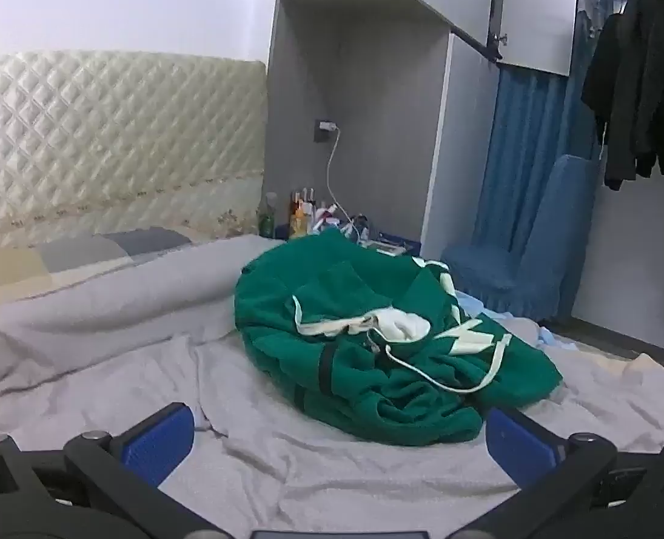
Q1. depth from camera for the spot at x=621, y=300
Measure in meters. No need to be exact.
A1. About 2.12m

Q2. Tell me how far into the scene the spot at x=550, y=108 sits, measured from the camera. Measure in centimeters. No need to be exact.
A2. About 207cm

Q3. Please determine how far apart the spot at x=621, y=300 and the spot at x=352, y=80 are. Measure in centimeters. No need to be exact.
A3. About 179cm

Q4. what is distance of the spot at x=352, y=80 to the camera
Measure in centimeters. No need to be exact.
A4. About 178cm

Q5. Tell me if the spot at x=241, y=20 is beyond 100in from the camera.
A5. No

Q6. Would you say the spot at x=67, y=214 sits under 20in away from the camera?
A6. No

